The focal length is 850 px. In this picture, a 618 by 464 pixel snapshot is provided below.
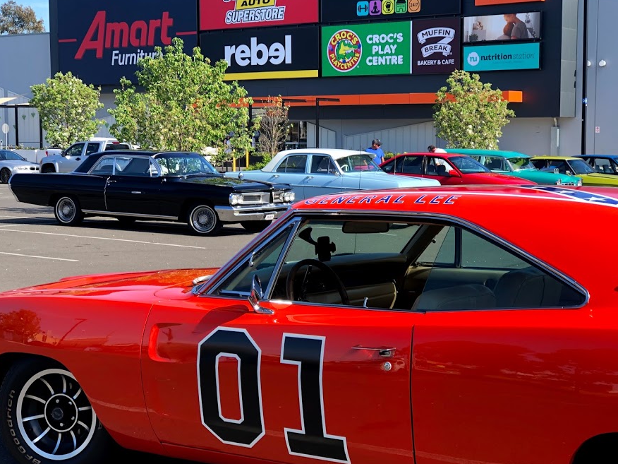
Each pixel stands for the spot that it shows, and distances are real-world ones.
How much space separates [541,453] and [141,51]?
166 feet

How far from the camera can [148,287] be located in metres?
4.37

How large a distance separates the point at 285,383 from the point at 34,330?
144cm

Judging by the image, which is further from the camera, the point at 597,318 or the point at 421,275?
the point at 421,275

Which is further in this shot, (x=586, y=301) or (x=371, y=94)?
(x=371, y=94)

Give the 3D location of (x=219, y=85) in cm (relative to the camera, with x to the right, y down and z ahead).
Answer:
(-245, -400, 2337)

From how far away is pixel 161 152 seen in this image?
1805 cm

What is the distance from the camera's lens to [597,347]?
289 cm

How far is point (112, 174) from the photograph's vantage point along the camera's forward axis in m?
18.0

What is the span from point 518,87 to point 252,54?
50.0 feet

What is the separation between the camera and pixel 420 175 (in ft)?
65.8

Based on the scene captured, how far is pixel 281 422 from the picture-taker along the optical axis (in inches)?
140

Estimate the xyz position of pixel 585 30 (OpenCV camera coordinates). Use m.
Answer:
(10.33, -7.52, 31.66)

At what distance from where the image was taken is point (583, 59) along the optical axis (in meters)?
32.0

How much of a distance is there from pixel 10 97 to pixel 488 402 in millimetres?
60805

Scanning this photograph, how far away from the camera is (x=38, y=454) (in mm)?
4286

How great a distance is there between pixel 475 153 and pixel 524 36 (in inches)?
770

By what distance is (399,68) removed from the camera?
43725mm

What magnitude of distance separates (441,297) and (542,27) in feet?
129

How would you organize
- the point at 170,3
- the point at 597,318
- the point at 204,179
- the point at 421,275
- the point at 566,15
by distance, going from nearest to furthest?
the point at 597,318 → the point at 421,275 → the point at 204,179 → the point at 566,15 → the point at 170,3

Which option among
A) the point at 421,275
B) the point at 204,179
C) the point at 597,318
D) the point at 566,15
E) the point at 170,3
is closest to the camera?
the point at 597,318

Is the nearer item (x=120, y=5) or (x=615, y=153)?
(x=615, y=153)

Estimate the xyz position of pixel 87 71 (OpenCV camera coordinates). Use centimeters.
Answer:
(-1375, -992, 5334)
